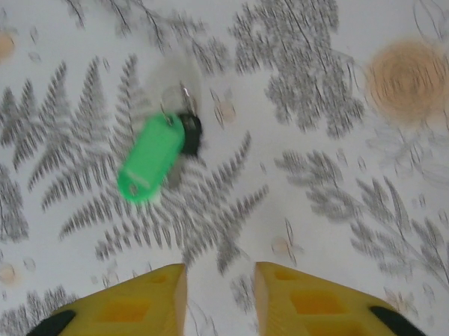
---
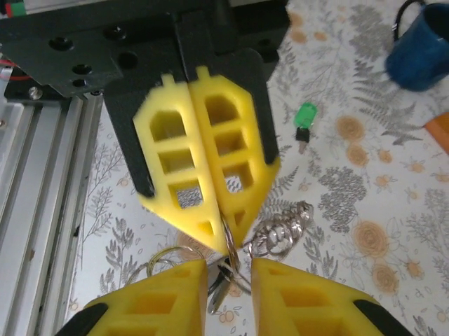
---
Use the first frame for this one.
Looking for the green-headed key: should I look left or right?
left

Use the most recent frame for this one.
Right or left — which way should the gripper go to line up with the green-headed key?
right

